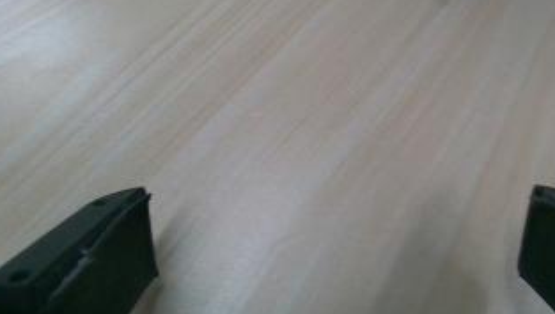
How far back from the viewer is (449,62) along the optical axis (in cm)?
14.6

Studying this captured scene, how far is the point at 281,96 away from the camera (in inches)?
5.33

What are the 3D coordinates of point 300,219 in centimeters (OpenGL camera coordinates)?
(0.7, -1.8, -11.2)

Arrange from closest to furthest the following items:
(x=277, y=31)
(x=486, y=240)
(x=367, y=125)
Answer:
(x=486, y=240)
(x=367, y=125)
(x=277, y=31)

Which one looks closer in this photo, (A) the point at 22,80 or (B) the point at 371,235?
(B) the point at 371,235

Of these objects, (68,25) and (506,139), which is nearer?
(506,139)

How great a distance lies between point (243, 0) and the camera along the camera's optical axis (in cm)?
16.0

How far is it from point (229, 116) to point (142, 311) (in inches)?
2.55

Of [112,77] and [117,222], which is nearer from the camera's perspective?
[117,222]

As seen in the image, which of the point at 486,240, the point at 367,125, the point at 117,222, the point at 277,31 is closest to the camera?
the point at 117,222

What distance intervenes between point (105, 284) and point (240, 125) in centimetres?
7.0

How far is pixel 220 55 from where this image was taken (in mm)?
144

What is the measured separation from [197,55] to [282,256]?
80 mm

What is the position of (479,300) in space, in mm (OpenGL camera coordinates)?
(55, -39, -100)

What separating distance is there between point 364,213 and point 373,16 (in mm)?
88

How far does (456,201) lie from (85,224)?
0.101 meters

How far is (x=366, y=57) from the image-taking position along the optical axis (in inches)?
5.76

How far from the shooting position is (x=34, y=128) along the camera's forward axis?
0.125m

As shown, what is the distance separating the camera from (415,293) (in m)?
0.101

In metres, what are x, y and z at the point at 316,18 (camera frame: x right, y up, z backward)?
(0.016, 0.055, -0.157)

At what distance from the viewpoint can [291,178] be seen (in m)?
0.119

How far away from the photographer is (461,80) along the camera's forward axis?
0.141m

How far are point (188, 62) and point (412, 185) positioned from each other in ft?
0.290
